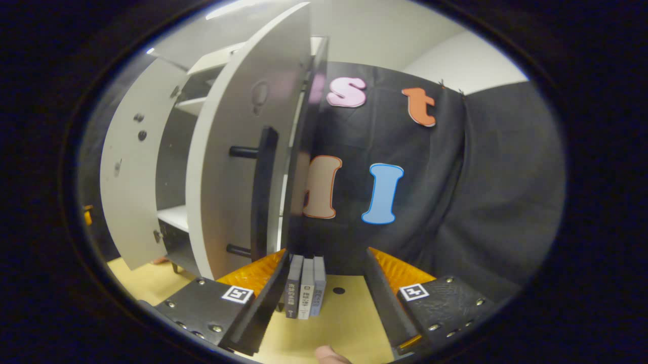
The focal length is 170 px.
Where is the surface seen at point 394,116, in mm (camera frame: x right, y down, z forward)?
(339, -388, 671)

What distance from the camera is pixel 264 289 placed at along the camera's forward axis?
69 millimetres

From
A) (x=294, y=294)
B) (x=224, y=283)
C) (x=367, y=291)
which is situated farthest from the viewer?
(x=367, y=291)

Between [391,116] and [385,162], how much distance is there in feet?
0.878

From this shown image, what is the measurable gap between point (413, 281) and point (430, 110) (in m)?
0.938

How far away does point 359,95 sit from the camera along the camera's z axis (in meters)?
0.677

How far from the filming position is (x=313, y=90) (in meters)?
0.327

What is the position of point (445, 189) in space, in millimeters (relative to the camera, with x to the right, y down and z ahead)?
(618, 19, 664)

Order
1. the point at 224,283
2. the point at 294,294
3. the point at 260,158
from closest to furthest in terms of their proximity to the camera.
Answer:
the point at 224,283 → the point at 260,158 → the point at 294,294

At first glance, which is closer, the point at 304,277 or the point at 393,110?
the point at 304,277

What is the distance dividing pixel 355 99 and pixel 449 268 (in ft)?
3.552

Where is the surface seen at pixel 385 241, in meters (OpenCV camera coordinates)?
(0.298, 0.314, 0.726)

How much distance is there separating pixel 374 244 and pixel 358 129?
63.9cm

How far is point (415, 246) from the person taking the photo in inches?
28.68

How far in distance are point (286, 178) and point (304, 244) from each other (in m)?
0.564

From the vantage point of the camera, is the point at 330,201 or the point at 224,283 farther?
the point at 330,201

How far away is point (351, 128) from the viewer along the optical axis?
695 millimetres

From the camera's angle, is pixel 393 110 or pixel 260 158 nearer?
pixel 260 158

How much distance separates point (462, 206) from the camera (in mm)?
579

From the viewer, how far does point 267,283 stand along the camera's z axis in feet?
0.255

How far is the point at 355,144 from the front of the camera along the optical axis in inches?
27.54

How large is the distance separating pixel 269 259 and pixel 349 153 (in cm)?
65.2

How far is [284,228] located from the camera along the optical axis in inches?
12.88
